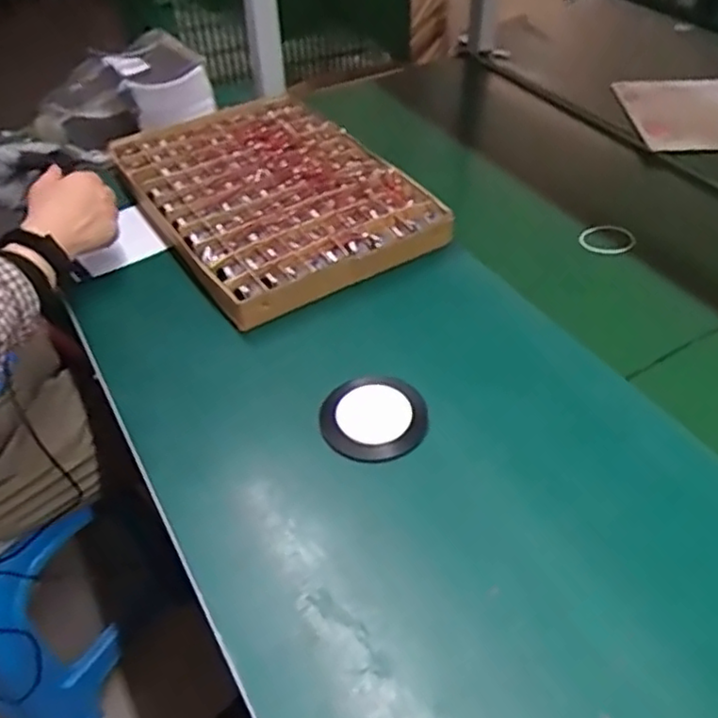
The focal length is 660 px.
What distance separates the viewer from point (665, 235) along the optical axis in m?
1.056

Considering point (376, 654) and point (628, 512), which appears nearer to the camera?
point (376, 654)

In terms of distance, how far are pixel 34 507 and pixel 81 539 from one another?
9.30 inches

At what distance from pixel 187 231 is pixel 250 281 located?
0.135 meters

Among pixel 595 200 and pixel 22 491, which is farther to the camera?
pixel 595 200

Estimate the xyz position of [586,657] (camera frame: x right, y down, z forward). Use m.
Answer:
(0.163, 0.214, 0.468)

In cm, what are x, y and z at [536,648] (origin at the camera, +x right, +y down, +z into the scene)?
(12.8, 20.9, 47.2)

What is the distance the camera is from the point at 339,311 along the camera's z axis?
73.7 centimetres

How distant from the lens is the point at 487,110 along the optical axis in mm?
1327

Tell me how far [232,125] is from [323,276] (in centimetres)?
36.9

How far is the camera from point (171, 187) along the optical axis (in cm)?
84.5

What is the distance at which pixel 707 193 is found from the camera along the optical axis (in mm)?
992

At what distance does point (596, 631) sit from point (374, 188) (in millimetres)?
574

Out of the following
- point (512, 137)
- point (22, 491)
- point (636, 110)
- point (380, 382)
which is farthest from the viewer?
point (512, 137)

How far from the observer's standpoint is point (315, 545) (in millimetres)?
542

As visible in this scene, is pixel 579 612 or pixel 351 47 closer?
pixel 579 612

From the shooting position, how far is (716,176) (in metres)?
0.975

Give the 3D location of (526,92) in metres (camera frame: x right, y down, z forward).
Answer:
(0.322, -0.512, 1.274)

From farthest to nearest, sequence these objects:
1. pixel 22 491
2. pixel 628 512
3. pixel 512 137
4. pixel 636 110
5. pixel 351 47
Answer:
pixel 351 47 > pixel 512 137 > pixel 636 110 > pixel 22 491 > pixel 628 512

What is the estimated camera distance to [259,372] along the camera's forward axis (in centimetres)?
71.4

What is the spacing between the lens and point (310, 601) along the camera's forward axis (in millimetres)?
505

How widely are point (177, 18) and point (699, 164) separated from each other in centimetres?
113.4

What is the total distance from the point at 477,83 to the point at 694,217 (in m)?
0.532
